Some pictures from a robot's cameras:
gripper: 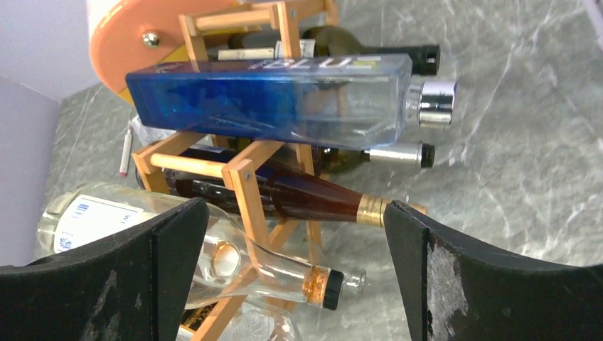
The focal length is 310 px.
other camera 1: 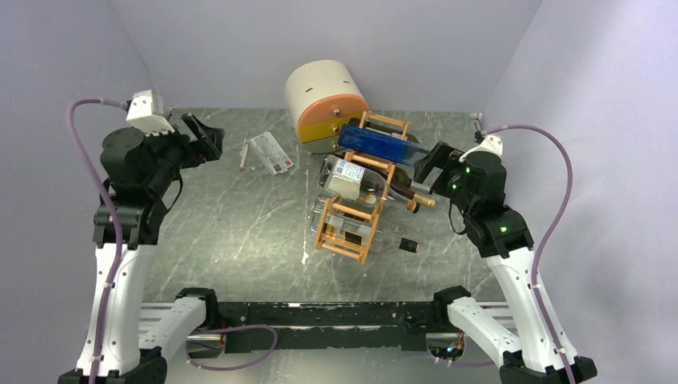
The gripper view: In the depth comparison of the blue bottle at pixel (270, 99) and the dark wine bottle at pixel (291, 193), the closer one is the blue bottle.
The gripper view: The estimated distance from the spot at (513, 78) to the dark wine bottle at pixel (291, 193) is 33.1 centimetres.
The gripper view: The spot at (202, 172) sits 26.5 centimetres from the camera.
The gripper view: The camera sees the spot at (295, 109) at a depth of 23.8 centimetres.
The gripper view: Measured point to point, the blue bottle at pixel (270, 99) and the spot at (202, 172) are 8.7 centimetres apart.
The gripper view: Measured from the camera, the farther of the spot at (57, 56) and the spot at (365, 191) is the spot at (57, 56).
